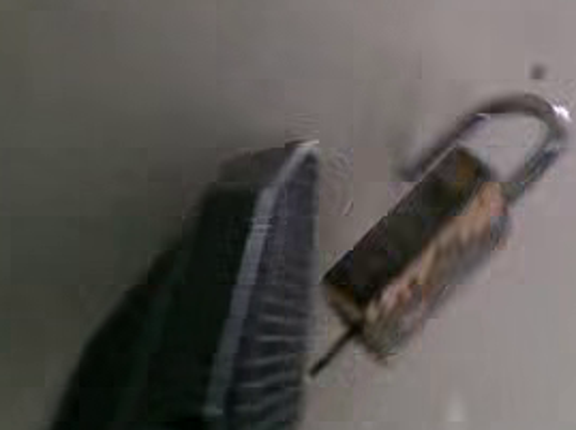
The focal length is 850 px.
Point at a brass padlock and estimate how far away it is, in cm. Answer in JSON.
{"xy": [418, 229], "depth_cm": 10.7}
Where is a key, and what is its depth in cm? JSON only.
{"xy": [328, 349], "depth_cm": 11.8}
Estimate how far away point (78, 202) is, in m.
0.085
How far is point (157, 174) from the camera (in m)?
0.095
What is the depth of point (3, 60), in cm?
8.0
